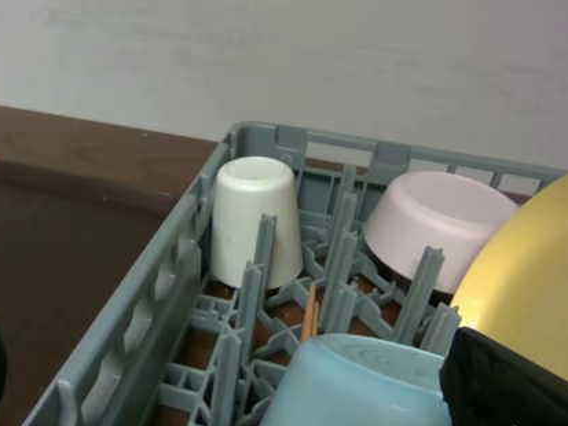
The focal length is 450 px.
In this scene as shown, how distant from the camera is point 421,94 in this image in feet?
1.843

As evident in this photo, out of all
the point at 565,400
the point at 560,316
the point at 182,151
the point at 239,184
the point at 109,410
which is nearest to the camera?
the point at 565,400

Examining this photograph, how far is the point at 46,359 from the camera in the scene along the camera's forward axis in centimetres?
27.6

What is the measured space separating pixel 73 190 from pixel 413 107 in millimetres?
413

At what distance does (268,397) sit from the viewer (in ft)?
0.866

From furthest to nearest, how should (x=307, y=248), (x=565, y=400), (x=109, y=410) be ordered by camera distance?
(x=307, y=248)
(x=109, y=410)
(x=565, y=400)

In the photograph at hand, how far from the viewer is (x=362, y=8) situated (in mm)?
523

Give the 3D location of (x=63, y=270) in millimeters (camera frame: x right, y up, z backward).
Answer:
(-182, -48, -350)

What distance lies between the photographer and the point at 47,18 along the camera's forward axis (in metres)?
0.565

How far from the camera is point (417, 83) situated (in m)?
0.556

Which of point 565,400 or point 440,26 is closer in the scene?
point 565,400

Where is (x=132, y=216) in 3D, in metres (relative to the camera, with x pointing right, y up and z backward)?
(-0.153, -0.004, -0.435)

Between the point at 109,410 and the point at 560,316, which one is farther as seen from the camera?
the point at 560,316

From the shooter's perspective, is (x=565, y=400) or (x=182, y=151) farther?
(x=182, y=151)

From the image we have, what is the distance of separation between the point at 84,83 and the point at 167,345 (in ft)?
1.573

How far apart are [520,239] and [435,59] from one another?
326mm

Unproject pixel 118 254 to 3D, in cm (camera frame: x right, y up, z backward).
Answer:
(-14.6, -3.7, -37.9)

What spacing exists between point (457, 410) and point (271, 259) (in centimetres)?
23.6

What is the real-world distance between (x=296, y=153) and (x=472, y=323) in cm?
22.0

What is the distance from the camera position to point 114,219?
42.5 centimetres

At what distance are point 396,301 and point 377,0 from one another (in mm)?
343

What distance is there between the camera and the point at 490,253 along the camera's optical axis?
289 mm

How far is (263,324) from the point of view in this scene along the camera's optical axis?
33.2 centimetres
